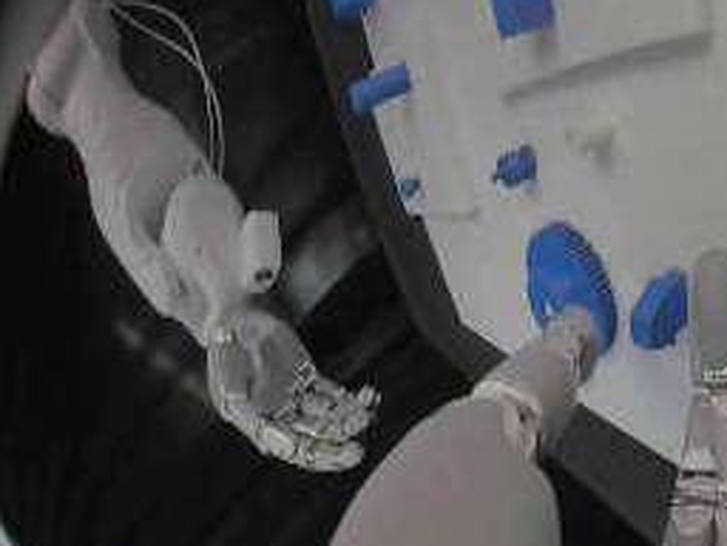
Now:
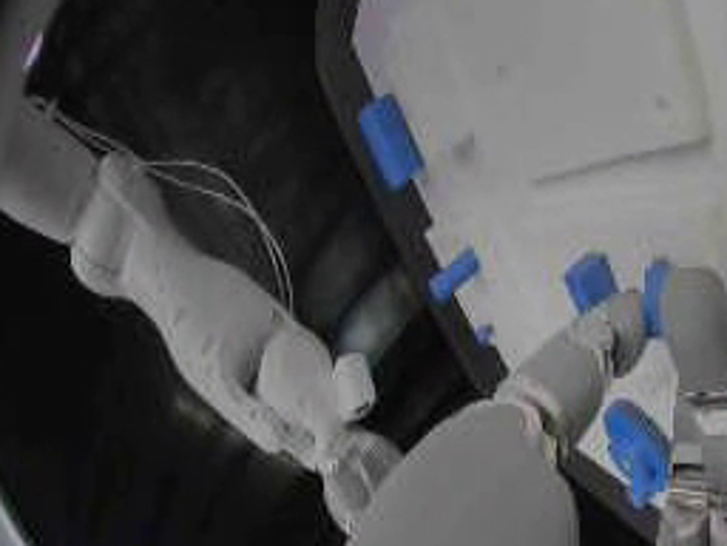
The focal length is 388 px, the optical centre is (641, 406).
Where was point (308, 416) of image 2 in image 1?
[203, 270]
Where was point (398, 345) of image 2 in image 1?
[345, 283]
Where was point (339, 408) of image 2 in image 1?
[241, 273]
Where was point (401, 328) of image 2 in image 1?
[350, 265]
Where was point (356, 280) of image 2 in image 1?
[308, 203]
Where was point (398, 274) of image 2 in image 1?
[353, 205]
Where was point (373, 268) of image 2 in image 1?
[327, 194]
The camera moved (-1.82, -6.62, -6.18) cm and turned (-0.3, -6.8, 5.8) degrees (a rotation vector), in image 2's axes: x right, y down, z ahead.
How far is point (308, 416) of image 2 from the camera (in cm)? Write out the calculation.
Same point in image 1: (203, 270)
Lens distortion: too large to triangulate
Depth ≈ 31.0 cm
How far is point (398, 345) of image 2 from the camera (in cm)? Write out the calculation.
Same point in image 1: (345, 283)
Lens distortion: too large to triangulate
Depth ≈ 122.3 cm
